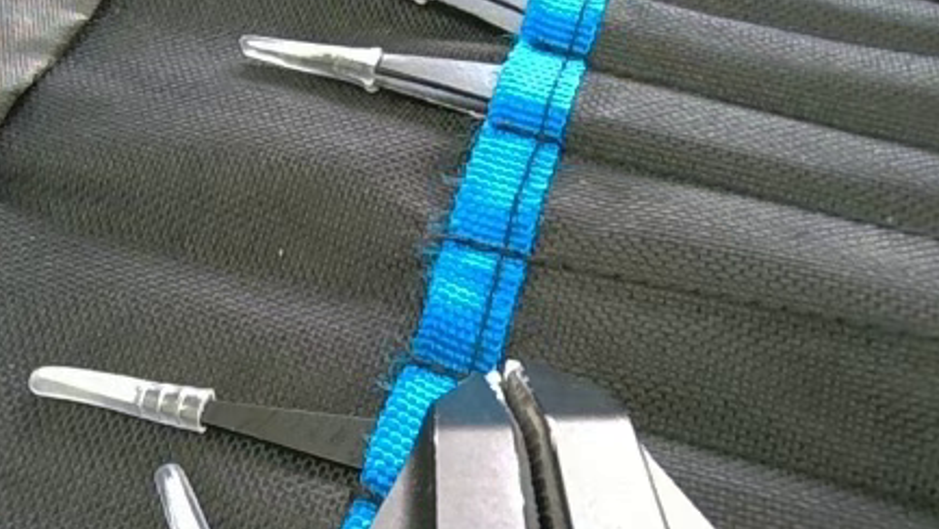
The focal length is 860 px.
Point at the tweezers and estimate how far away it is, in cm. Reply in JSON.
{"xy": [434, 79], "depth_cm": 12.9}
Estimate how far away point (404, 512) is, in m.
0.071
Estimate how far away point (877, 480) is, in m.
0.100
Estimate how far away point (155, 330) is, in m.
0.109
